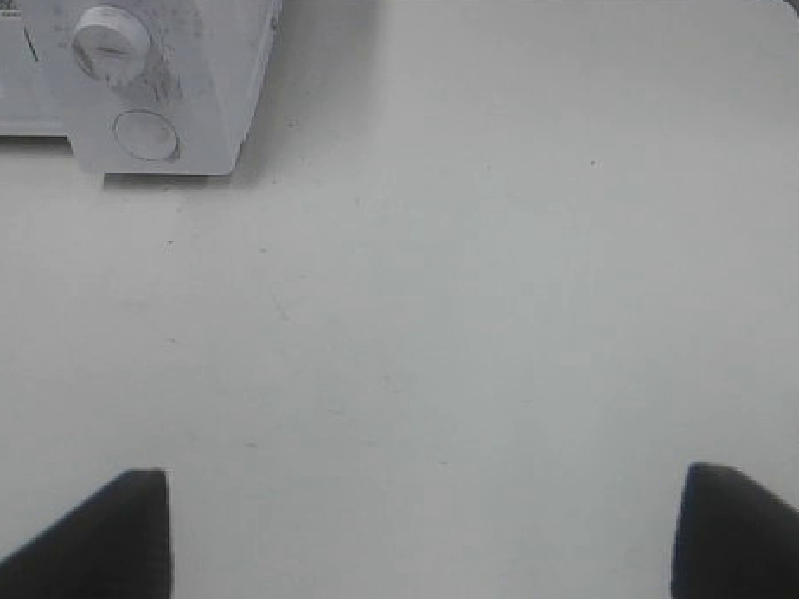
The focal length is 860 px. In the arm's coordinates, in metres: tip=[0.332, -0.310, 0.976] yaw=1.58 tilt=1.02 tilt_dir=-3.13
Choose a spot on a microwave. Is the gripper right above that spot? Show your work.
Microwave: at (125, 38)
Spot straight below the gripper: below the image
Offset right in the image ≈ -0.143 m
Offset up in the image ≈ 0.321 m
Image right, in the arm's axes = (cos(yaw), sin(yaw)) = (cos(1.58), sin(1.58)) = (-0.009, 1.000)
Image up, in the arm's axes = (-sin(yaw), cos(yaw)) = (-1.000, -0.009)
Move = offset right × image right + offset up × image up = -0.143 × (-0.009, 1.000) + 0.321 × (-1.000, -0.009) = (-0.320, -0.146) m
Goal = tip + move = (0.332, -0.310) + (-0.320, -0.146) = (0.012, -0.456) m
Distance to move = √((-0.320)² + (-0.146)²) = 0.352 m
Lined up (within 0.02 m)? 0.352 ≥ 0.02, so no
